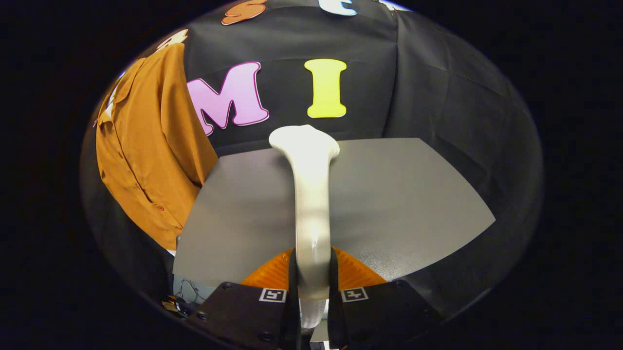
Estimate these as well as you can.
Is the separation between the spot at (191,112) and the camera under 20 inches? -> Yep
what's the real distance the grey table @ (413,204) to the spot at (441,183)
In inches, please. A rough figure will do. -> 4
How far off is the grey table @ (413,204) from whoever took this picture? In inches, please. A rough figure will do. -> 8
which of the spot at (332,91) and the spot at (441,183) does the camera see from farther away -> spot at (332,91)
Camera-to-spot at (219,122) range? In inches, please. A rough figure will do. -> 21
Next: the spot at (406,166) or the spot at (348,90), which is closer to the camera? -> spot at (406,166)
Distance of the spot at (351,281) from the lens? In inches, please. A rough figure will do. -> 3
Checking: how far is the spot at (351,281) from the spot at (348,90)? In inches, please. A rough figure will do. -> 27
